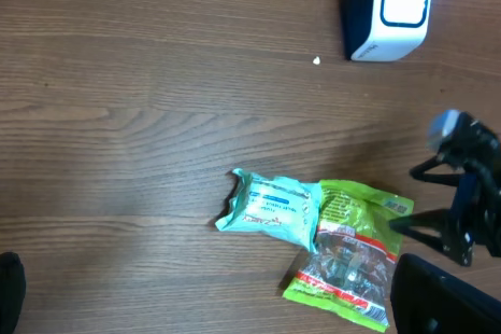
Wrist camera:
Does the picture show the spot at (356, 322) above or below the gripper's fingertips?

Below.

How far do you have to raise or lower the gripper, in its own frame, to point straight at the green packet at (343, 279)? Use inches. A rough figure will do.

Down: 10 inches.

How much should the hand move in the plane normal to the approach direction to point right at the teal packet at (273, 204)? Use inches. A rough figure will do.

Right: 3 inches, then down: 6 inches.

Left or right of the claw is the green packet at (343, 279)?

Right.

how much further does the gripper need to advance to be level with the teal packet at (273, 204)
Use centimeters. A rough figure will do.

About 25 centimeters.

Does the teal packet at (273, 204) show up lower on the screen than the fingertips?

No.

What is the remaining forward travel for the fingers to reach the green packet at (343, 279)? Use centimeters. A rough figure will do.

About 23 centimeters.

